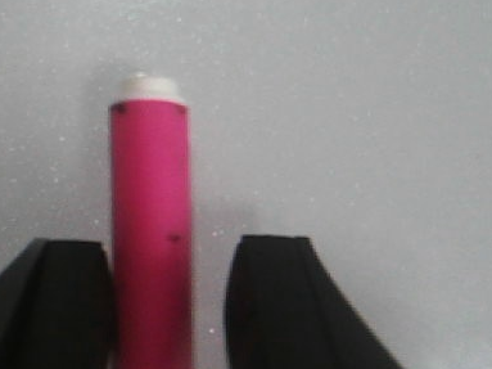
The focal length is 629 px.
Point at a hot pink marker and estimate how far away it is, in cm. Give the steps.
Position in the image: (148, 256)
Edges: (114, 281), (191, 280)
Span in the image = sqrt((191 - 114)^2 + (281 - 280)^2) = 77 px
Actual span: about 1.3 cm
Distance from the camera = focal length * actual span / span in the image = 629 * 1.3 / 77 = 10.6 cm
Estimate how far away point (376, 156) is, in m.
0.126
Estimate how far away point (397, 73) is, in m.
0.128
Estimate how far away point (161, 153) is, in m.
0.108
